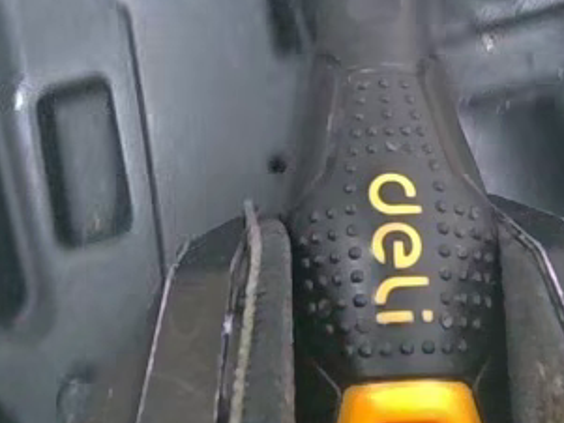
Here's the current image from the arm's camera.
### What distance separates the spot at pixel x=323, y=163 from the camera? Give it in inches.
roughly 3.3 inches

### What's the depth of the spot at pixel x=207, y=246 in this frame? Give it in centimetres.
roughly 7.9 centimetres

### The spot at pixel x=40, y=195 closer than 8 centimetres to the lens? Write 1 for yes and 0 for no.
0

